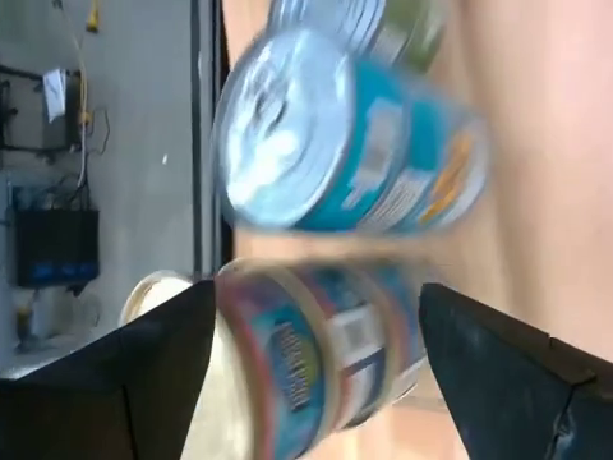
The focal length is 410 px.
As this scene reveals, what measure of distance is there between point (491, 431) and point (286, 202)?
0.10 metres

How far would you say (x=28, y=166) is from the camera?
2823mm

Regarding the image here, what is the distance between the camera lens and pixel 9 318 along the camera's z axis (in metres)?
2.36

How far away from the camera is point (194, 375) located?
0.09 metres

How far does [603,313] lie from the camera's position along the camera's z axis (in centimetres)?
23.7

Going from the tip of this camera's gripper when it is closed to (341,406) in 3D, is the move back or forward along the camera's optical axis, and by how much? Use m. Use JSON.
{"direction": "forward", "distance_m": 0.037}

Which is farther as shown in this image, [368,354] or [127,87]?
[127,87]

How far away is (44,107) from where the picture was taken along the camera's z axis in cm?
273.0

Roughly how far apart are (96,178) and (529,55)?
8.799ft

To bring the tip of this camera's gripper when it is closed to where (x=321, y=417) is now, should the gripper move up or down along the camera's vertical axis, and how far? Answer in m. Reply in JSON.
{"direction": "down", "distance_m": 0.043}

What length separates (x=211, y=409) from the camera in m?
0.12

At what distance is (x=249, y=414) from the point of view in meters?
0.12

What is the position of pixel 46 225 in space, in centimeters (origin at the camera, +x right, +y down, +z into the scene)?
(-149.7, -2.6, 227.2)

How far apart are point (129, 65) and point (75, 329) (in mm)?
1824

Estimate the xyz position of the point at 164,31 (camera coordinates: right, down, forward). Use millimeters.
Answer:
(-708, -985, 2005)

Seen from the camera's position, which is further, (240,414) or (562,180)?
(562,180)

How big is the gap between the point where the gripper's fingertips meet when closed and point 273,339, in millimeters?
30

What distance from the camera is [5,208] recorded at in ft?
7.40

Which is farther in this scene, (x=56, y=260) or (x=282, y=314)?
(x=56, y=260)

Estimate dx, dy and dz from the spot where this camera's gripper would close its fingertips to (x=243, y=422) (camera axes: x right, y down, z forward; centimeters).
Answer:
(-2.1, 3.5, 0.7)

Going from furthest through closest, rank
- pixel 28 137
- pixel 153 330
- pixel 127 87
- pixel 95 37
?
pixel 28 137 > pixel 95 37 > pixel 127 87 > pixel 153 330

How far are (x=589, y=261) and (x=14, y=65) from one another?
14.311 feet

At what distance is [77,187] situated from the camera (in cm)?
264.7

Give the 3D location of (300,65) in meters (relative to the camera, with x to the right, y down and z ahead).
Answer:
(-0.002, -0.062, 0.158)

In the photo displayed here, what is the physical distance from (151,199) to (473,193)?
6.901 feet

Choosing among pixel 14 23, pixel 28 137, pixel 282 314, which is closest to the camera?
pixel 282 314

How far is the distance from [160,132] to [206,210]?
0.54 meters
